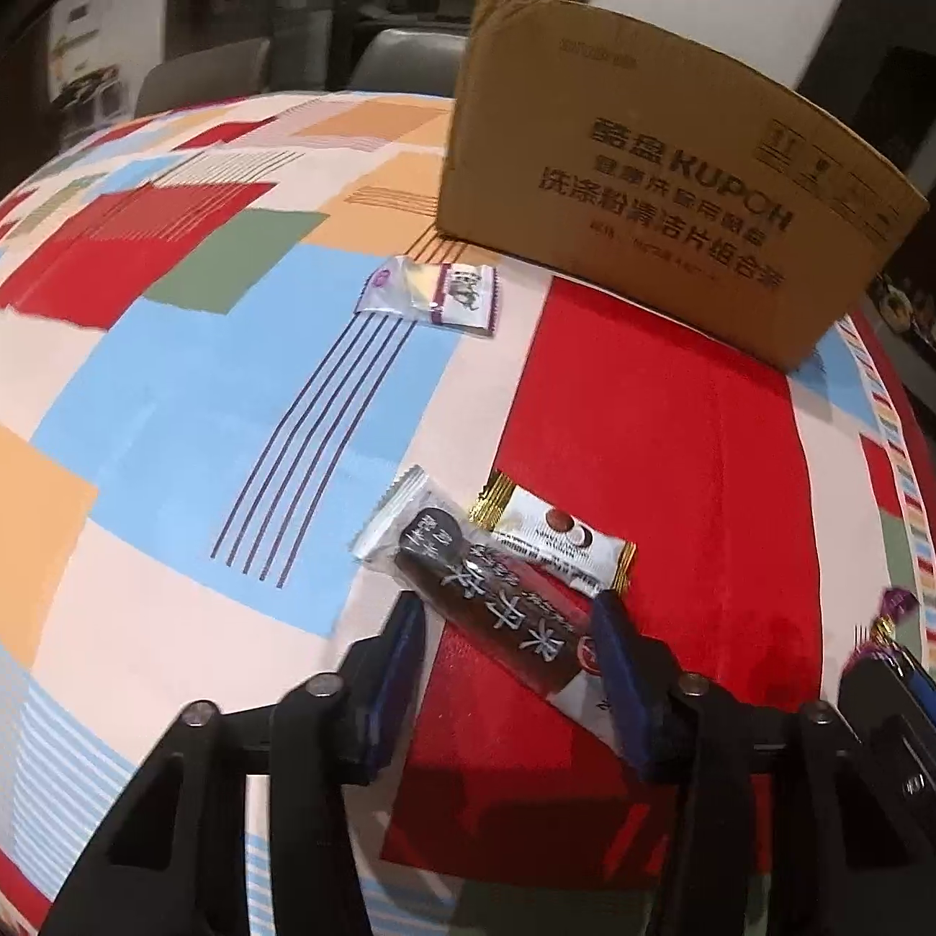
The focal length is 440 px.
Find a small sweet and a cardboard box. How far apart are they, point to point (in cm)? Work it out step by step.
Small sweet: at (590, 560), depth ~ 13.7 cm
Cardboard box: at (618, 154), depth ~ 15.6 cm
Difference across the image ~ 17.9 cm
Depth difference = 15.6 - 13.7 = 1.9 cm
Straight-line distance = sqrt(difference across the image**2 + depth difference**2) = sqrt(17.9**2 + 1.9**2) = 18.0 cm
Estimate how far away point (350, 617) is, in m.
0.123
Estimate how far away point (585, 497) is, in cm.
16.0
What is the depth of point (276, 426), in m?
0.147
